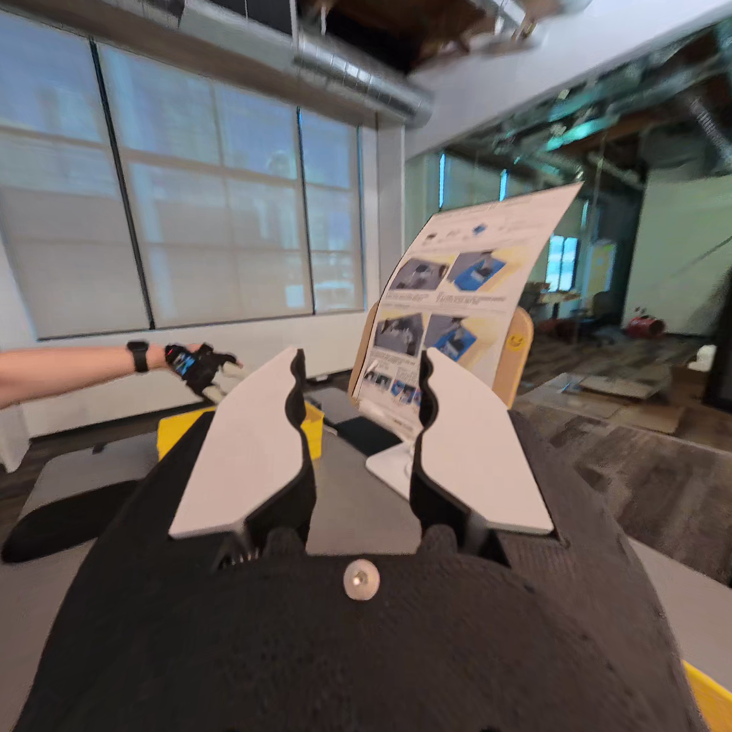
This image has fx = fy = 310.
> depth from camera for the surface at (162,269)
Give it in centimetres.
It's roughly 261.8 cm from the lens.
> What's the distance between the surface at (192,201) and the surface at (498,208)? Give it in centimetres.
My estimate is 296.9 cm.
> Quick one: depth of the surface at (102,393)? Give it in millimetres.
2461 mm from the camera.
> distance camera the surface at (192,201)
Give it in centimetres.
Around 265.5 cm.
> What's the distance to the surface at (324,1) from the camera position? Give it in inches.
The depth is 89.7 in.
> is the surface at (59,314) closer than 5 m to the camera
yes
